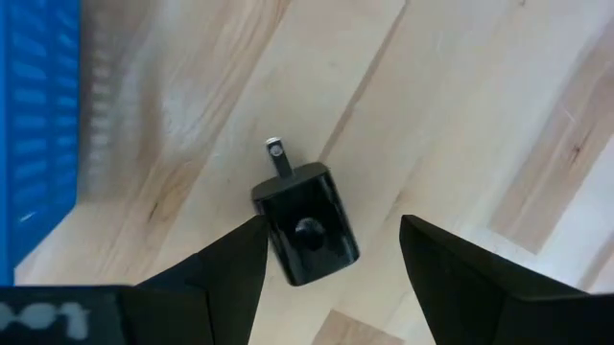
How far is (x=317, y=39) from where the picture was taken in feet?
0.442

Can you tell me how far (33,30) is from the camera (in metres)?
0.084

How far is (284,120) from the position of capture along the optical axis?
0.454 feet

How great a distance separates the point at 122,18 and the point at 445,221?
17.2cm

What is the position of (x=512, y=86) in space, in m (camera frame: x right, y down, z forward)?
(0.100, -0.044, 0.151)

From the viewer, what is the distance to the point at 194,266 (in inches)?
2.68

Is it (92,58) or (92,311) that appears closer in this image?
(92,311)

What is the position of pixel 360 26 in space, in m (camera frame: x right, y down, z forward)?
(0.023, -0.066, 0.136)

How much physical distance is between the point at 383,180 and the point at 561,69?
106 millimetres

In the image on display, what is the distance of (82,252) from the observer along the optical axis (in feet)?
0.444

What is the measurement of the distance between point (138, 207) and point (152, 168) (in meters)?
0.019

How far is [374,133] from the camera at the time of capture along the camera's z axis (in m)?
0.145

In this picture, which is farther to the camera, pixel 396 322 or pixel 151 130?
pixel 396 322

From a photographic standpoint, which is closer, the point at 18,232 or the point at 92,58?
the point at 18,232

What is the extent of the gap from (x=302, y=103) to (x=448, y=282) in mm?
93

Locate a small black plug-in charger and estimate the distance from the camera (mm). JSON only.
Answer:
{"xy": [304, 225], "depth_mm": 122}

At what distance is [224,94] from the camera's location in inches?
5.24

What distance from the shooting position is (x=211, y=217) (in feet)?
0.462
